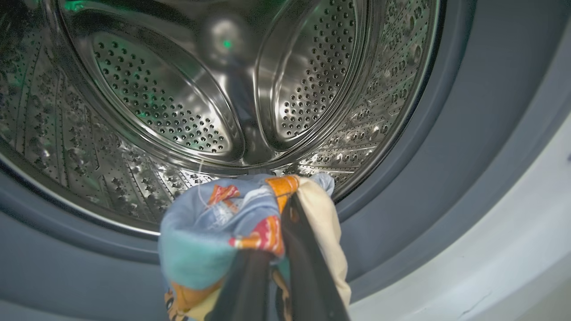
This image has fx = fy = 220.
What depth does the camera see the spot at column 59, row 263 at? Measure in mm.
It's roughly 140 mm from the lens.
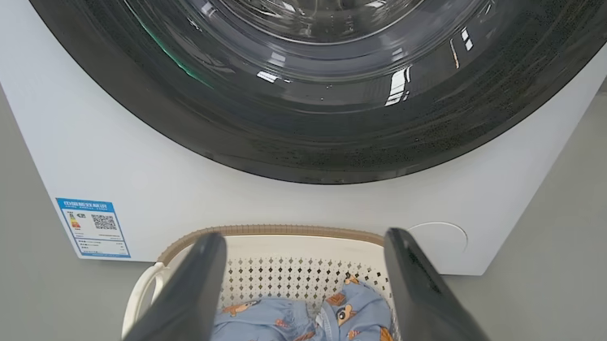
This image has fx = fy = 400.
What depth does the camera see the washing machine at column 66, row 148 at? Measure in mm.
It's roughly 418 mm from the lens.
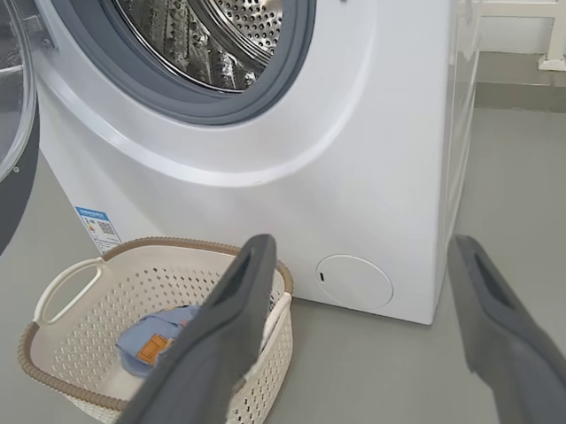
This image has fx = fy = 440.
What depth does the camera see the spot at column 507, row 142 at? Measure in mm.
It's roughly 906 mm from the lens.
